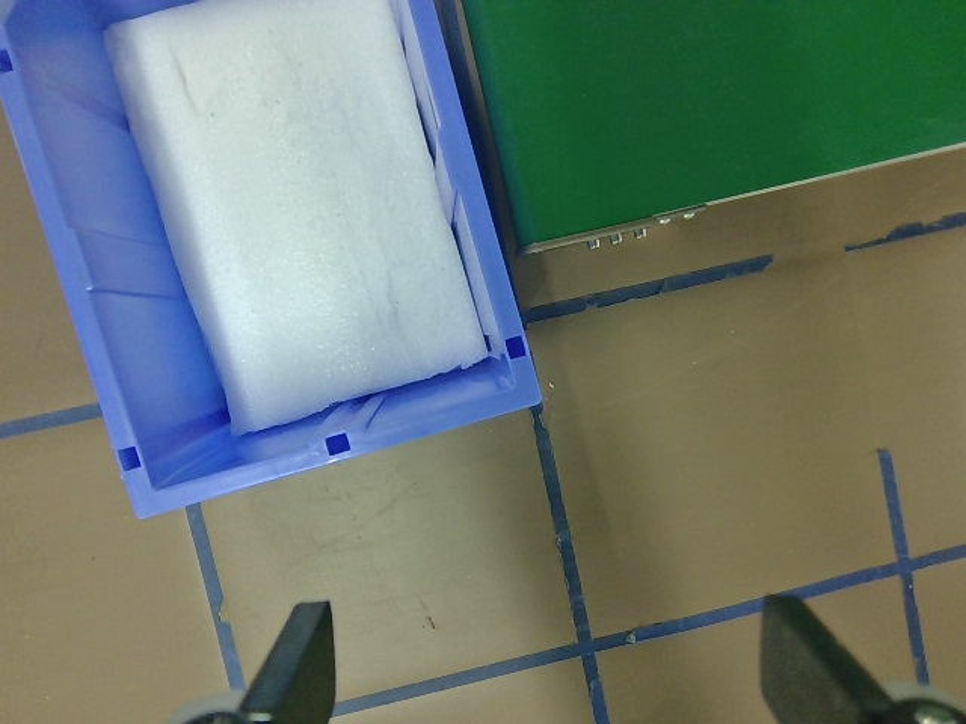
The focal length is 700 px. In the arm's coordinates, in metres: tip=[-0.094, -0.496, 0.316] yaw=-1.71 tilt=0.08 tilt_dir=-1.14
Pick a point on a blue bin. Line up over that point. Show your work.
Blue bin: pixel (148, 361)
Spot straight below the gripper: (473, 420)
Gap right in the image: about -0.172 m
Gap up in the image: about 0.048 m
Image right, in the arm's axes = (cos(yaw), sin(yaw)) = (cos(-1.71), sin(-1.71)) = (-0.139, -0.990)
Image up, in the arm's axes = (-sin(yaw), cos(yaw)) = (0.990, -0.139)
Move = gap right * image right + gap up * image up = -0.172 * (-0.139, -0.990) + 0.048 * (0.990, -0.139) = (0.071, 0.164) m
Target = tip + move = (-0.094, -0.496) + (0.071, 0.164) = (-0.023, -0.332) m
Distance to move = sqrt(0.071^2 + 0.164^2) = 0.179 m
Already lined up (within 0.02 m)? 0.179 >= 0.02, so no
